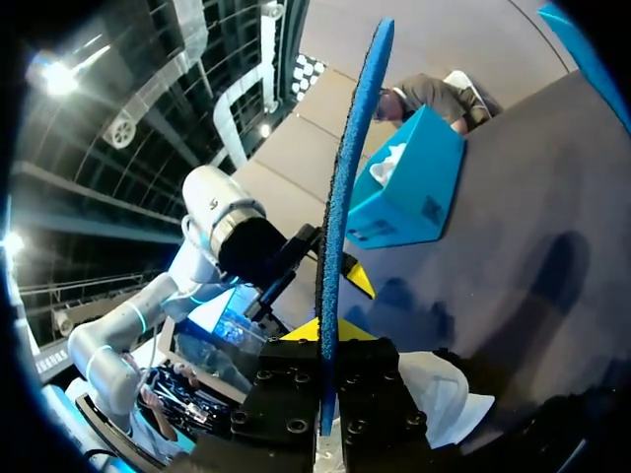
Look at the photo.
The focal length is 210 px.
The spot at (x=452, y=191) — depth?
Roughly 36.2 centimeters from the viewpoint.
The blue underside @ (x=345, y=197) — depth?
Roughly 6.7 centimeters from the viewpoint.
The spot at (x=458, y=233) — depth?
Roughly 30.1 centimeters from the viewpoint.
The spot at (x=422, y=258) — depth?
Roughly 36.6 centimeters from the viewpoint.
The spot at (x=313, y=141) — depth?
Roughly 224.2 centimeters from the viewpoint.
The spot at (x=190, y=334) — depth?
Roughly 181.8 centimeters from the viewpoint.
